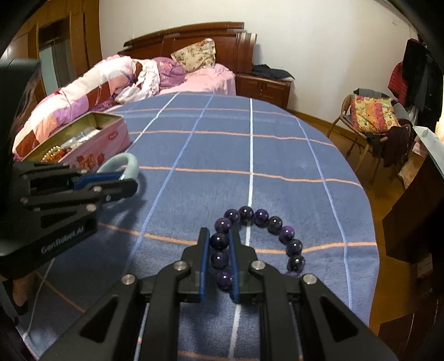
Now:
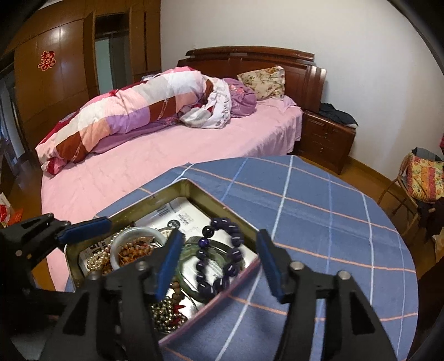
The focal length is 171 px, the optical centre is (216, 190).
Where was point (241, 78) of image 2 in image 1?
[174, 56]
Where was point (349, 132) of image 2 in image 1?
[284, 84]
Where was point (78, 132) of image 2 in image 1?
[32, 131]
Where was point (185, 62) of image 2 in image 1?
[123, 53]
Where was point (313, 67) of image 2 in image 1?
[243, 33]
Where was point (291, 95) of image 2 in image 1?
[223, 62]
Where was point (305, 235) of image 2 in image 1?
[173, 124]
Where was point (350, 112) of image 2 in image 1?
[285, 68]
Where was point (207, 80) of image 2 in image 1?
[136, 63]
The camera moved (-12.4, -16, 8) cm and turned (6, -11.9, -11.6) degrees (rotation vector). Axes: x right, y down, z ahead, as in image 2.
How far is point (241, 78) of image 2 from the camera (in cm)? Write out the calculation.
Match in image 1: (174, 56)
Lens distortion: too large to triangulate
Estimated depth ~ 147.5 cm
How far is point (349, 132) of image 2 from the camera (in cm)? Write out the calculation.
Match in image 1: (284, 84)
Lens distortion: too large to triangulate
Estimated depth ~ 107.4 cm
